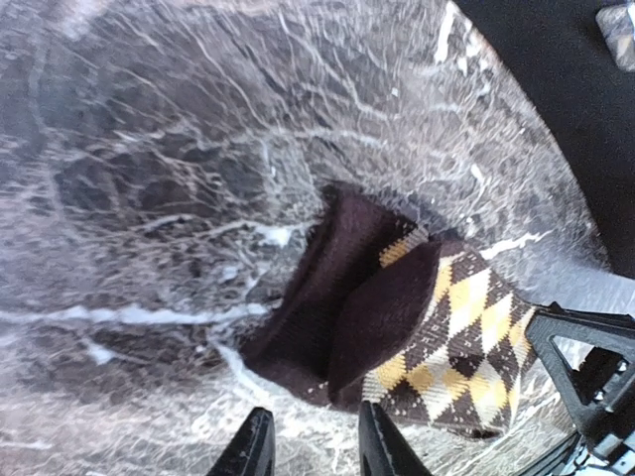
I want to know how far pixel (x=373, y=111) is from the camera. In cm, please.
Pixel (x=373, y=111) sits about 11.4cm away.
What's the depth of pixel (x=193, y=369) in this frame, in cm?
About 10.6cm from the camera.
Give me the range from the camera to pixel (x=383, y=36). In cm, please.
That's 11.0cm.
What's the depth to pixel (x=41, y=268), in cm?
8.1cm.
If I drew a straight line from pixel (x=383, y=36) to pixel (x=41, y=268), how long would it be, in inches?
That's roughly 5.6in.
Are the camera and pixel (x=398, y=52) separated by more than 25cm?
Nope.
